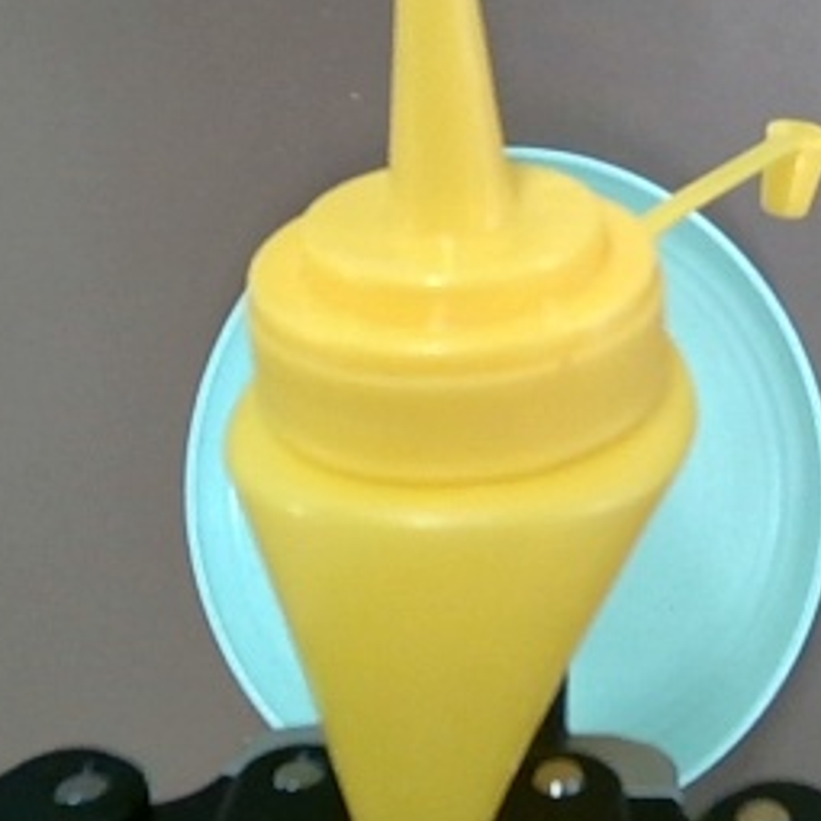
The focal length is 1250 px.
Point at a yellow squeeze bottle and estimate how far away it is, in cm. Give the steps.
Pixel: (458, 436)
Edge pixels: (251, 379), (636, 534)
Size in pixels = sqrt((636 - 251)^2 + (534 - 379)^2) = 415 px
Actual size: about 3.1 cm
Distance from the camera = focal length * actual size / size in pixels = 1250 * 3.1 / 415 = 9.3 cm
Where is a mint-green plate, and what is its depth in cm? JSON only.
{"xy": [693, 639], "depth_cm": 35.9}
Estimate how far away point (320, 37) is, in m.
0.430
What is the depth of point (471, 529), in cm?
8.9
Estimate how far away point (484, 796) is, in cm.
11.0
